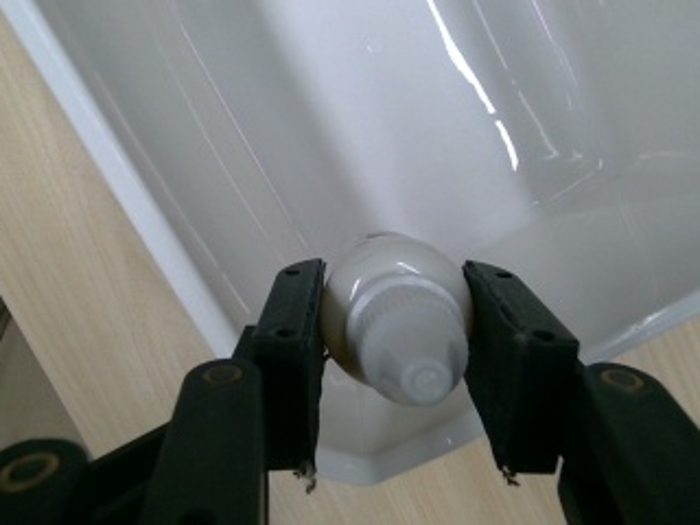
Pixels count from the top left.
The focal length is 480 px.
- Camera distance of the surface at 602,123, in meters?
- Roughly 0.233 meters.
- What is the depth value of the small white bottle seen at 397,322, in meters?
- It's about 0.081 meters away.
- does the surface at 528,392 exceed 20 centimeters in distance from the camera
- No.
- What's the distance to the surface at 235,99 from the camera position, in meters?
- The depth is 0.225 meters.
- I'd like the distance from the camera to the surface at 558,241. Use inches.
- Maybe 9.5 inches.
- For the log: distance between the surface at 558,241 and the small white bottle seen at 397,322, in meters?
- Approximately 0.189 meters.
